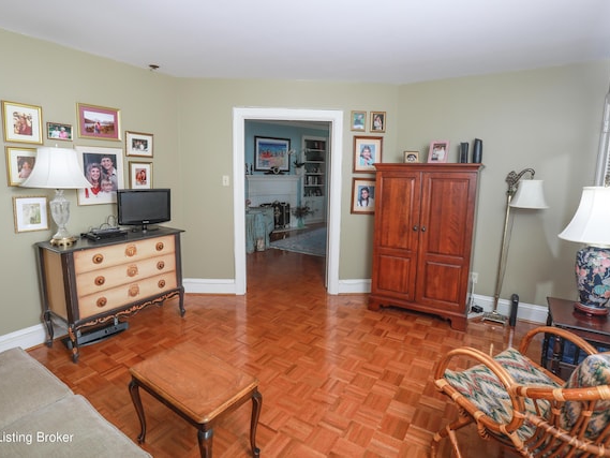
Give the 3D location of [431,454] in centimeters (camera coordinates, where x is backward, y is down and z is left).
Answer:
(-170, 108, -61)

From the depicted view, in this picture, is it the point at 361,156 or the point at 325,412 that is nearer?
the point at 325,412

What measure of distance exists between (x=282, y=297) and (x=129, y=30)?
9.07 ft

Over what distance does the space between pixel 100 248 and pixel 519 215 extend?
3.62 m

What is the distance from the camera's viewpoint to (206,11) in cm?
212

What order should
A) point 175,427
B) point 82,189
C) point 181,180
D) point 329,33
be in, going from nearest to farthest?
point 175,427, point 329,33, point 82,189, point 181,180

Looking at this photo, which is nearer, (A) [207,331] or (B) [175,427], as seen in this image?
(B) [175,427]

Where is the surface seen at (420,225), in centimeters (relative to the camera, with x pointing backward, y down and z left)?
(-324, -3, -106)

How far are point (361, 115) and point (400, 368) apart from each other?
8.26 feet

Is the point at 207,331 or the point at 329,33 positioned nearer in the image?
the point at 329,33

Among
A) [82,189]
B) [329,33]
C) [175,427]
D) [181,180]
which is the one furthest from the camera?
[181,180]

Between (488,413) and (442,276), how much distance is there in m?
1.83

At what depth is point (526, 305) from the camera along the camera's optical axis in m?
3.38

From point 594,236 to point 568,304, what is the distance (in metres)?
0.58

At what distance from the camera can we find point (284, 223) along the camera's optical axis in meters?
7.62

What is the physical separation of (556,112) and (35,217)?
4.38 m

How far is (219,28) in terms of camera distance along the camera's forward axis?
7.73 feet

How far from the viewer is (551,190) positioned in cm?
318

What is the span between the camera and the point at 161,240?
10.0 ft

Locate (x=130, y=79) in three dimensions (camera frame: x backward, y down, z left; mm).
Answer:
(-3157, -1364, 1601)

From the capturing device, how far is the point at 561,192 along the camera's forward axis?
10.3 feet

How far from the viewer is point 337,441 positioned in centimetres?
182

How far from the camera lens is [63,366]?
7.94 feet
